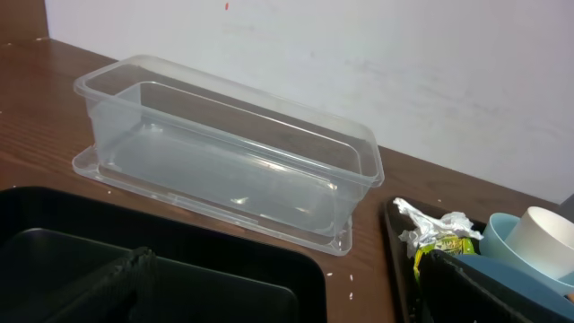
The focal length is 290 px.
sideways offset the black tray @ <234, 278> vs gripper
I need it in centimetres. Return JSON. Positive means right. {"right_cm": -4.9}
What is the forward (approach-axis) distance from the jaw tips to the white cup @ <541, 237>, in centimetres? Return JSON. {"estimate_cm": 18.9}
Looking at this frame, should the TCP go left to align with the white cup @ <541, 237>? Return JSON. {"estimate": false}
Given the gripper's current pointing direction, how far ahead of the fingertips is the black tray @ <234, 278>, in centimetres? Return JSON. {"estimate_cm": 12.0}
